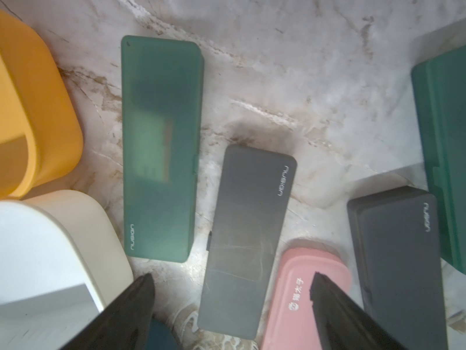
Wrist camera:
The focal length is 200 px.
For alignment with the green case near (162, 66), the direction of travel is left.
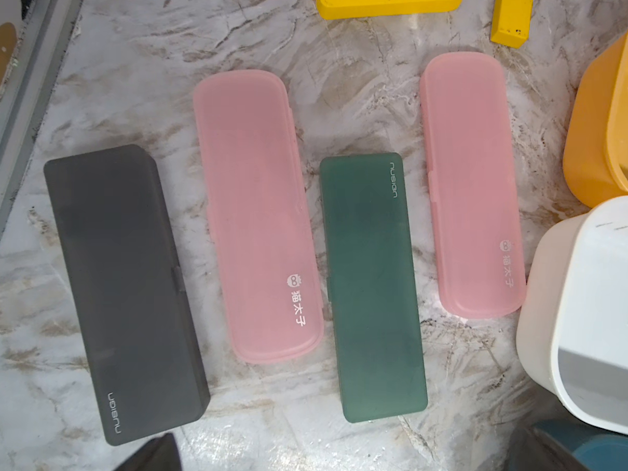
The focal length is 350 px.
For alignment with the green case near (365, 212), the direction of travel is right.
